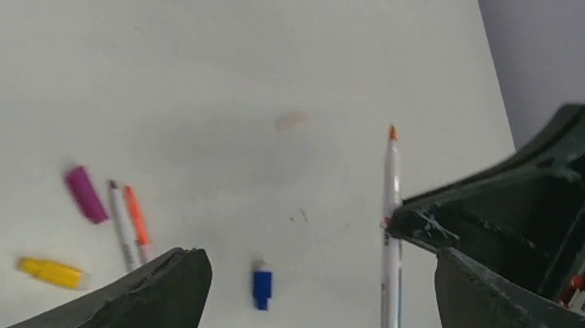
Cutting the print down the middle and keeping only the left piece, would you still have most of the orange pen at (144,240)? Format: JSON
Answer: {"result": "yes"}
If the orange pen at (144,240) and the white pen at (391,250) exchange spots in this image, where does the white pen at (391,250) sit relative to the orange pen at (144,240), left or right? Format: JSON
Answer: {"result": "left"}
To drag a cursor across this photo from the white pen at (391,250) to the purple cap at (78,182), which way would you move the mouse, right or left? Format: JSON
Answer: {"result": "left"}
